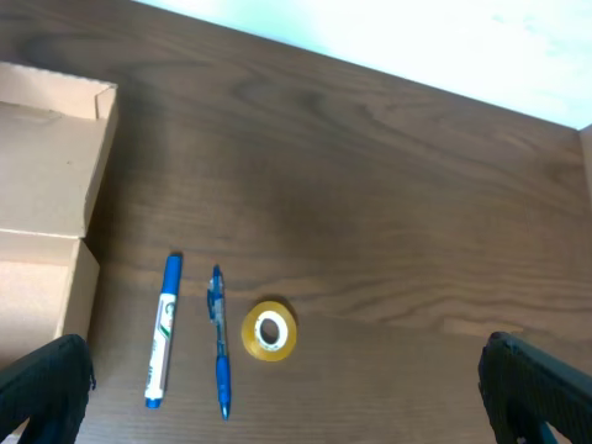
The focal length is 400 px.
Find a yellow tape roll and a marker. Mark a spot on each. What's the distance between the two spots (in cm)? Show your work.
Yellow tape roll: at (268, 349), depth ≈ 39.2 cm
Marker: at (167, 307), depth ≈ 38.2 cm
Difference across the image ≈ 10.6 cm
Depth difference = 39.2 - 38.2 = 1.0 cm
Total distance = sqrt(difference across the image^2 + depth difference^2) = sqrt(10.6^2 + 1.0^2) = 10.6 cm
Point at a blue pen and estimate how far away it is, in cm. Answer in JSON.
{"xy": [216, 302], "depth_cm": 40.6}
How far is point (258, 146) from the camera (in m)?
0.480
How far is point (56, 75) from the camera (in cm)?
34.0
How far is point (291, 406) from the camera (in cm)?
39.6
